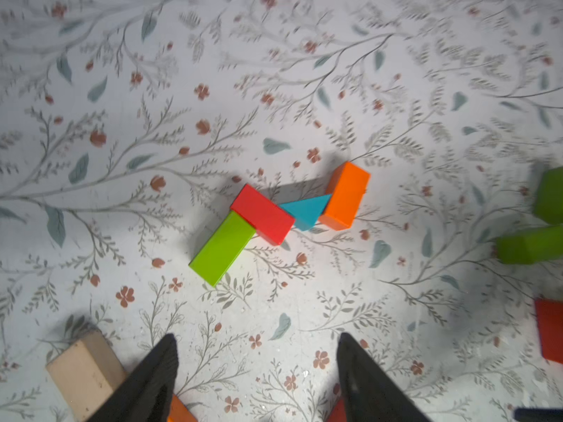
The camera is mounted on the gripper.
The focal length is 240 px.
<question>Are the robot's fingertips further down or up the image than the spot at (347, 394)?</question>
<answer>The robot's fingertips are further up in the image.</answer>
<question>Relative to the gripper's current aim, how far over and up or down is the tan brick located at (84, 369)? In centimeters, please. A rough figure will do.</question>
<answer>Correction is 13 cm to the left and 10 cm down.</answer>
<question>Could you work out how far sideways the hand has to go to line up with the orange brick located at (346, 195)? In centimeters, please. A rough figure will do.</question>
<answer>Approximately 9 cm to the right.</answer>
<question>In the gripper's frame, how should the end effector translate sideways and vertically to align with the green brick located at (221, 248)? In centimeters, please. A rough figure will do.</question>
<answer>The sideways and vertical offset from the gripper's axis to the green brick located at (221, 248) is 3 cm to the left and 4 cm down.</answer>
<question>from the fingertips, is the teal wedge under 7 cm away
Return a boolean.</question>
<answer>False</answer>
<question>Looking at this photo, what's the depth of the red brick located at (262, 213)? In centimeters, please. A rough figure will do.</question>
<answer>22 cm or so.</answer>
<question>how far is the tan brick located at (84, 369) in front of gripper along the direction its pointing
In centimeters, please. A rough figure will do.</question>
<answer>5 cm forward.</answer>
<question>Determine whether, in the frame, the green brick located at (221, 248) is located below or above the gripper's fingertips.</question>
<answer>In the frame, the green brick located at (221, 248) is above the gripper's fingertips.</answer>
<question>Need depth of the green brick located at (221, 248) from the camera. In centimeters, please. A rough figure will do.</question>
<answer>Looks like 21 cm.</answer>
